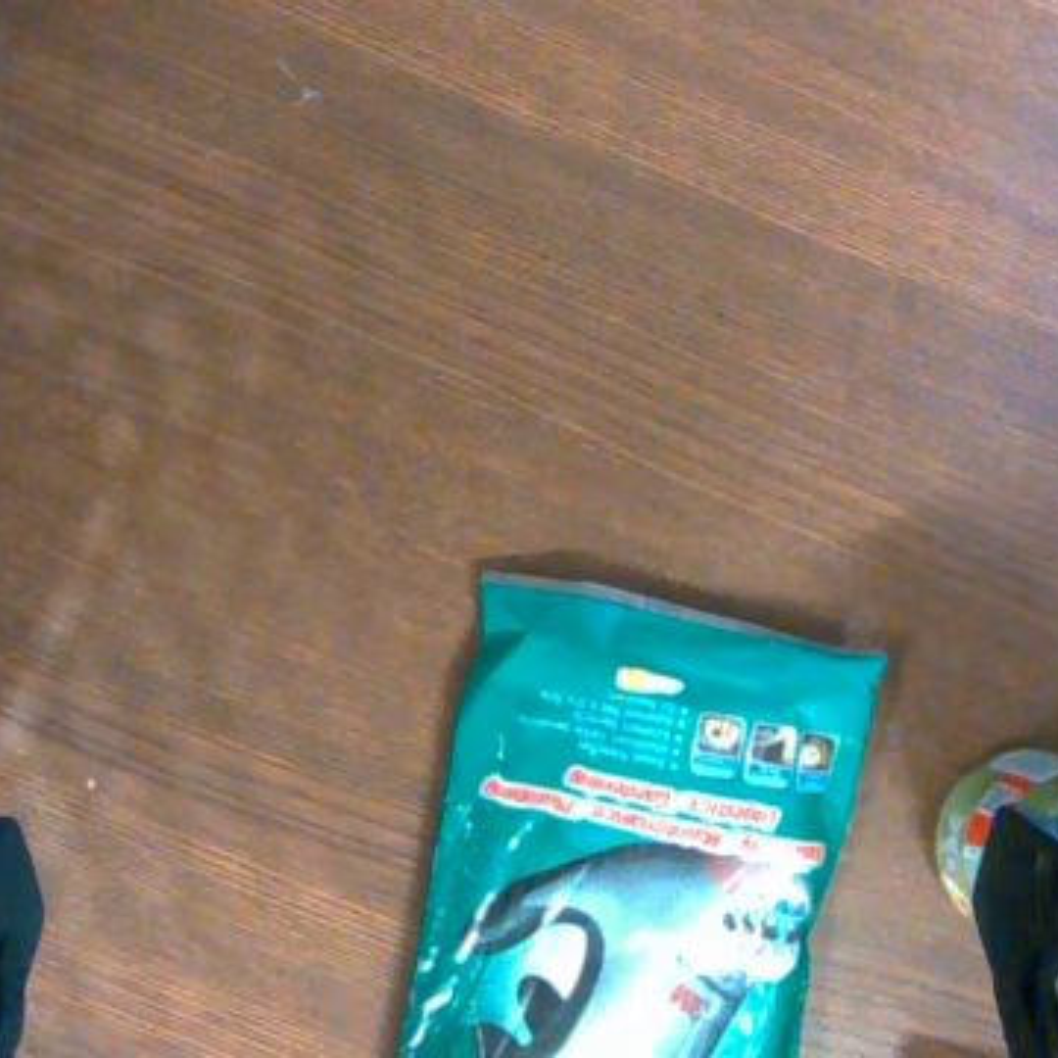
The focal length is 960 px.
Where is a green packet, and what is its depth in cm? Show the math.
Position in the image: (665, 724)
Edges: (444, 809), (826, 879)
Apparent size = sqrt((826 - 444)^2 + (879 - 809)^2) = 388 px
True size ≈ 12.8 cm
Distance from the camera = focal length * true size / apparent size = 960 * 12.8 / 388 = 31.7 cm
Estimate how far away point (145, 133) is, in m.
0.346
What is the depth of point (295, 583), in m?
0.335
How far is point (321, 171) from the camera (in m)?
0.348
